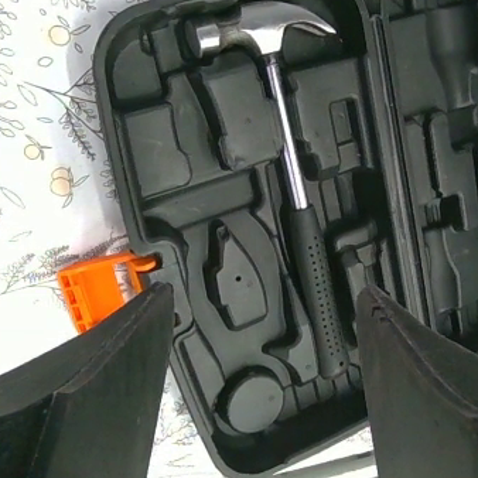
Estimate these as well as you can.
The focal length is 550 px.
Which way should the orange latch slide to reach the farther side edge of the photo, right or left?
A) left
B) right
B) right
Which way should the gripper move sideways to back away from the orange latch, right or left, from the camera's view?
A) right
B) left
A) right
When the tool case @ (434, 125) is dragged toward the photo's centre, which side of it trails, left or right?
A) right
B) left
A) right
